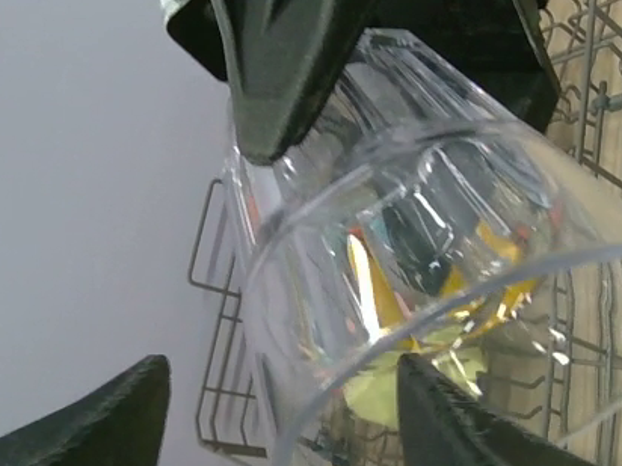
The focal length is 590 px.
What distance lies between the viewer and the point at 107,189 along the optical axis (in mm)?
661

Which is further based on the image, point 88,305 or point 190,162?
point 190,162

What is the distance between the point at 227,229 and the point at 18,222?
0.771ft

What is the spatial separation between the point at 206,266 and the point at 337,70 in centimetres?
61.2

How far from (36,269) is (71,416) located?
1.857ft

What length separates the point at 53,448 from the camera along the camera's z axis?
86 millimetres

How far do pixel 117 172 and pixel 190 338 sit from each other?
210 millimetres

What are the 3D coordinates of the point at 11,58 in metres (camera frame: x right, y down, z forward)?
(-0.312, -0.182, 0.622)

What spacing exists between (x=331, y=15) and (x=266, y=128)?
0.084ft

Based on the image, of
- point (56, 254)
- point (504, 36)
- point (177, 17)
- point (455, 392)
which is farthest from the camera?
point (56, 254)

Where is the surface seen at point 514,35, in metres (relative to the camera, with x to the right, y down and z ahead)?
(0.060, -0.058, 0.176)

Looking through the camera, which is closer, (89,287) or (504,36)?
(504,36)

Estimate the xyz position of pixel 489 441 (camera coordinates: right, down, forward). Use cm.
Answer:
(2.8, 3.2, 8.8)

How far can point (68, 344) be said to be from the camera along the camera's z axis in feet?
2.030

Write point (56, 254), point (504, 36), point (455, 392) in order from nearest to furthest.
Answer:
point (455, 392) → point (504, 36) → point (56, 254)

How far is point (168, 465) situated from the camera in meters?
0.663

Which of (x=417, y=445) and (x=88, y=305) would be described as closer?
(x=417, y=445)

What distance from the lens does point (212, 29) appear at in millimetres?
248

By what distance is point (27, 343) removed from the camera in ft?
1.961

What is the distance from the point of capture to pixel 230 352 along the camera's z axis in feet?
2.343

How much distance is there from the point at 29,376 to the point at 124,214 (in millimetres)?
199

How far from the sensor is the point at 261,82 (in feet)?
0.412

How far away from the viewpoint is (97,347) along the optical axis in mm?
635
